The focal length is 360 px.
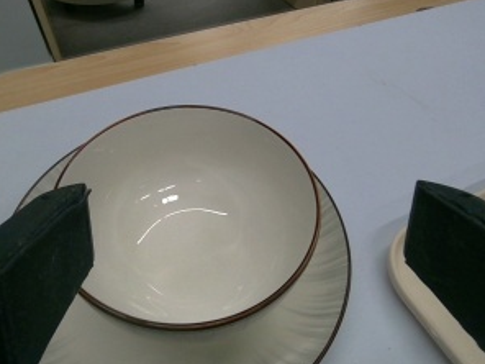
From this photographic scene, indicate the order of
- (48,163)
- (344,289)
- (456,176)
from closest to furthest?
(344,289)
(48,163)
(456,176)

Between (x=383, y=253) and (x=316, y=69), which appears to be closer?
(x=383, y=253)

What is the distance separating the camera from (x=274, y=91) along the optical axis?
321 mm

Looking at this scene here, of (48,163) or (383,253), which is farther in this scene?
(48,163)

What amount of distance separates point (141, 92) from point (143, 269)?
0.173 meters

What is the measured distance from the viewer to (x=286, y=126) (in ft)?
0.958

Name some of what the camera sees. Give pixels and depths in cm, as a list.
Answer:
- tray (430, 307): 20.3 cm

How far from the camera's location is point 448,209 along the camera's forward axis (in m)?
0.085

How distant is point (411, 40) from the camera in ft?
1.288

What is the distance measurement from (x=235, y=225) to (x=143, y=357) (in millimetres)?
85

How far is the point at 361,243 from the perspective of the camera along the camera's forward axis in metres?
0.228

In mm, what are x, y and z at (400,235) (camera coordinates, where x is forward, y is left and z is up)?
(221, -93, -32)

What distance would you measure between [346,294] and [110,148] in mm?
146

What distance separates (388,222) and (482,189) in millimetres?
80

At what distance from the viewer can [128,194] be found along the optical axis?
198mm

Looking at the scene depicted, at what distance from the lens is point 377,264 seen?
8.65 inches

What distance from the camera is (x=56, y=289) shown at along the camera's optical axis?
73 mm

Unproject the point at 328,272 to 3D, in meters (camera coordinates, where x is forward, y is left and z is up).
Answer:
(0.197, -0.046, -0.049)
